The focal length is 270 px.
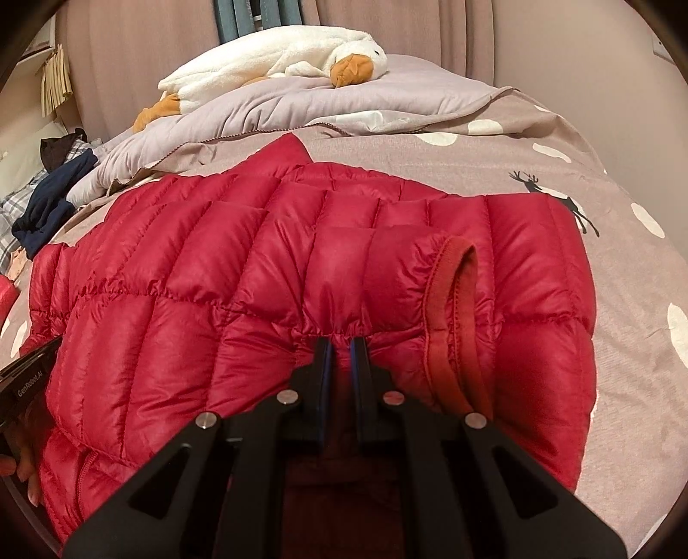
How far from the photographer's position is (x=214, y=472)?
0.046 metres

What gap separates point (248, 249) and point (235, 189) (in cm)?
6.0

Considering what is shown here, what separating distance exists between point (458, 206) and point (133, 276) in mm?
176

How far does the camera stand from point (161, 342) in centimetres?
9.4

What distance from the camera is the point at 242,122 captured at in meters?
0.301

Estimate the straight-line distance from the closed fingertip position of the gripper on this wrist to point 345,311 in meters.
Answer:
0.029

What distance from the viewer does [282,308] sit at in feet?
0.363

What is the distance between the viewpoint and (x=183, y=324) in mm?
99

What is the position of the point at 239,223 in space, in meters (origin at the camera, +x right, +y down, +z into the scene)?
(-0.055, -0.030, 0.128)

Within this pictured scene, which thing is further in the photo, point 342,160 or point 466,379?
point 342,160

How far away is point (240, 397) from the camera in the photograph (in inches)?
3.56

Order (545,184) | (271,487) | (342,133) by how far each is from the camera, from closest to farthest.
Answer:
1. (271,487)
2. (545,184)
3. (342,133)

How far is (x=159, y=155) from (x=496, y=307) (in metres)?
0.446

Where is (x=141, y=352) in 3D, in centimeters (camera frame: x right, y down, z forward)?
(-9.3, 3.3, 9.1)

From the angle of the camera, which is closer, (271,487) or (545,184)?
(271,487)

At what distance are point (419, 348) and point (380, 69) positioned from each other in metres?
0.592

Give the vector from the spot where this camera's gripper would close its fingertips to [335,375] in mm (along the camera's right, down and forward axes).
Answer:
(-4, -1, -34)

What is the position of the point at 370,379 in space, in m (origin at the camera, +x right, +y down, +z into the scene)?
(0.009, 0.032, 0.081)

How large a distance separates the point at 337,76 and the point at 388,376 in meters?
0.527

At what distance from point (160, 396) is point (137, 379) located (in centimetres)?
1.7

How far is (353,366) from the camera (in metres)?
0.092

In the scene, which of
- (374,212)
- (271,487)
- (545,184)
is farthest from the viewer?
(545,184)

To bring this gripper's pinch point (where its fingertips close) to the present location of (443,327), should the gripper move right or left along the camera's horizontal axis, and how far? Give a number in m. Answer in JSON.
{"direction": "right", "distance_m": 0.036}

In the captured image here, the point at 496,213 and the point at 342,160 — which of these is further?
the point at 342,160

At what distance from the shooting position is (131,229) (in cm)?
12.6

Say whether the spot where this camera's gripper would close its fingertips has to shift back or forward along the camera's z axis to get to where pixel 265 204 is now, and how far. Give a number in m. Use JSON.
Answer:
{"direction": "forward", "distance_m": 0.024}

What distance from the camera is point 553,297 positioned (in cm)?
7.9
